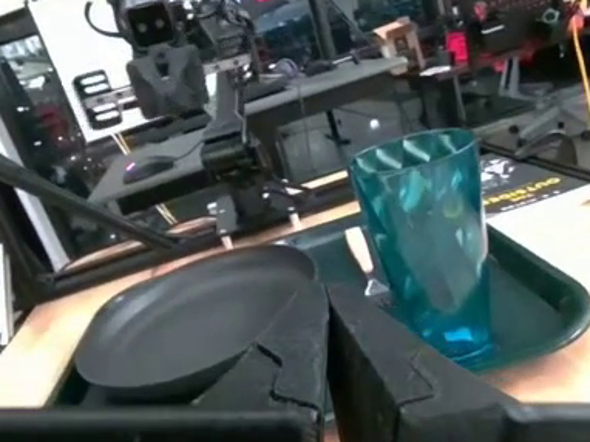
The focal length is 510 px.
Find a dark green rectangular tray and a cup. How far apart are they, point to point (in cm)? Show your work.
Dark green rectangular tray: at (541, 300), depth ~ 41.0 cm
Cup: at (417, 173), depth ~ 30.8 cm
Offset across the image ~ 16.0 cm
Depth offset = 41.0 - 30.8 = 10.2 cm
Straight-line distance = sqrt(offset across the image**2 + depth offset**2) = sqrt(16.0**2 + 10.2**2) = 19.0 cm
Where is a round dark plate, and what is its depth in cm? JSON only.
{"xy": [170, 333], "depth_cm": 53.5}
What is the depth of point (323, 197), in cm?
78.6
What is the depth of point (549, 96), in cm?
322.5
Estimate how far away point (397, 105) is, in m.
3.45
